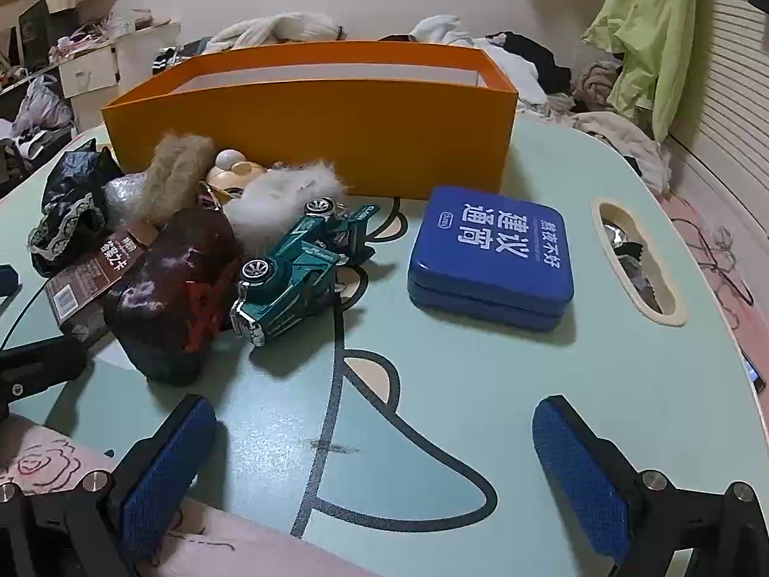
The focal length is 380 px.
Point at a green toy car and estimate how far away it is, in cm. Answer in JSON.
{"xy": [283, 286], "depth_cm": 11.8}
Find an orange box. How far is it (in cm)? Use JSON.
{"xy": [406, 119], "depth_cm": 16.5}
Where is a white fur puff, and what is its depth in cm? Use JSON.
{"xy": [273, 200], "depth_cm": 15.0}
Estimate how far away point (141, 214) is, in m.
0.156
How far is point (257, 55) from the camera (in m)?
0.248
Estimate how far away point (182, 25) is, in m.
1.171
